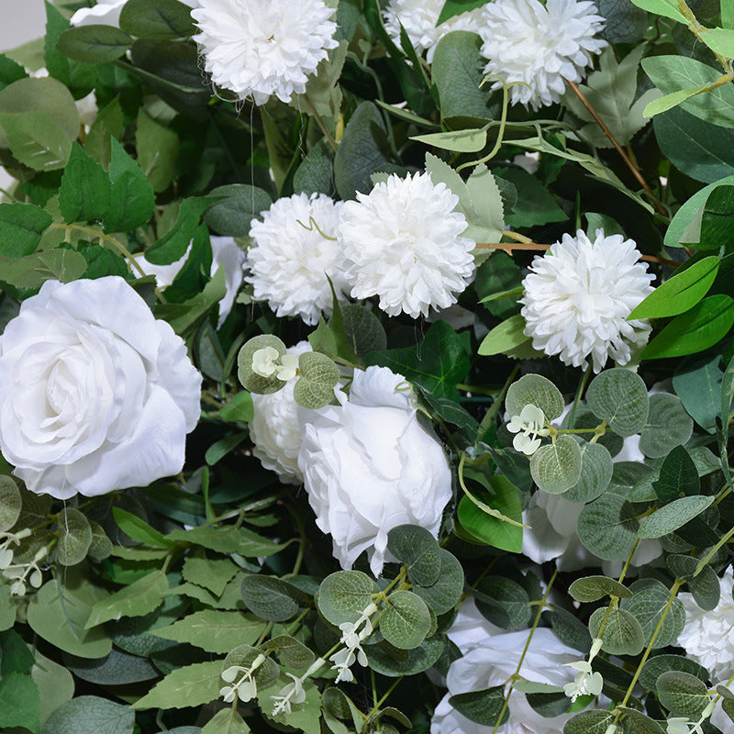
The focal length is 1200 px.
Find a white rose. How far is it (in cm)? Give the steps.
Position in the image: (372, 468)
Endpoints: (368, 367), (375, 574)
Apparent size = sqrt((375 - 368)^2 + (574 - 367)^2) = 207 px
Actual size: about 8.2 cm
Depth = focal length * actual size / apparent size = 1200 * 8.2 / 207 = 47.5 cm
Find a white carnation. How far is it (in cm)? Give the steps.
Position in the image: (406, 245)
Endpoints: (377, 184), (438, 307)
Apparent size = sqrt((438 - 377)^2 + (307 - 184)^2) = 137 px
Actual size: about 5.3 cm
Depth = focal length * actual size / apparent size = 1200 * 5.3 / 137 = 46.4 cm
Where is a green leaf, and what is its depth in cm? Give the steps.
Position in the image: (214, 630)
Endpoints: (152, 632), (264, 628)
Apparent size = sqrt((264 - 152)^2 + (632 - 628)^2) = 112 px
Actual size: about 4.8 cm
Depth = focal length * actual size / apparent size = 1200 * 4.8 / 112 = 51.4 cm
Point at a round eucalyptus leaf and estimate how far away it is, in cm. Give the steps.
Position in the image: (619, 400)
Endpoints: (601, 372), (639, 431)
Apparent size = sqrt((639 - 601)^2 + (431 - 372)^2) = 70 px
Actual size: about 2.7 cm
Depth = focal length * actual size / apparent size = 1200 * 2.7 / 70 = 46.3 cm
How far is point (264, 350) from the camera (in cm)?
47.4
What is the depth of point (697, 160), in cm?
48.4
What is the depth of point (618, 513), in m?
0.48
